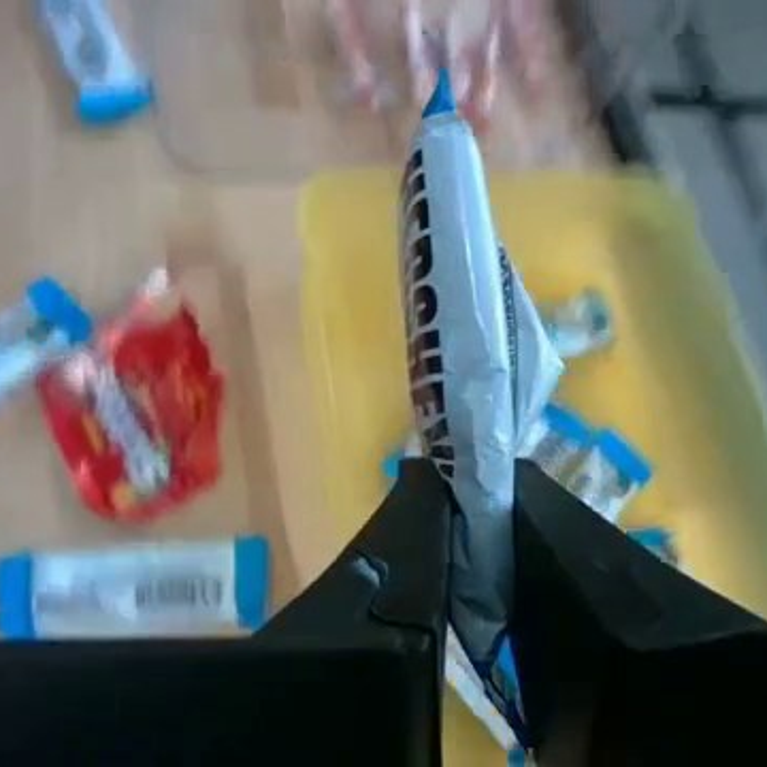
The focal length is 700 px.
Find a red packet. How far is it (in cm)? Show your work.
Location: (154, 348)
Endpoints: (60, 449), (220, 374)
Size in the image = sqrt((220 - 60)^2 + (449 - 374)^2) = 177 px
Actual size ≈ 6.8 cm
Depth = focal length * actual size / size in the image = 700 * 6.8 / 177 = 26.9 cm
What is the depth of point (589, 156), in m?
0.413
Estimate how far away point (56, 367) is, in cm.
28.1
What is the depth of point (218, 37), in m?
0.376
